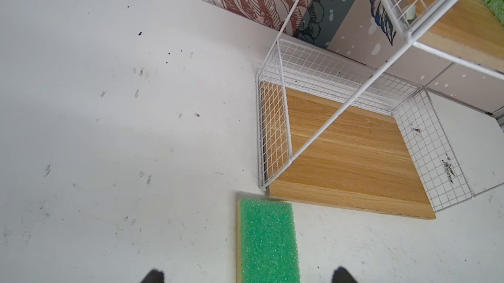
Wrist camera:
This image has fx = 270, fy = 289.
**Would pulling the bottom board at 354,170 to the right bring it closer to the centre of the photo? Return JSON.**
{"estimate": "no"}

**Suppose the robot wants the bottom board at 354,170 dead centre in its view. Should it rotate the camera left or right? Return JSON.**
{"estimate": "right"}

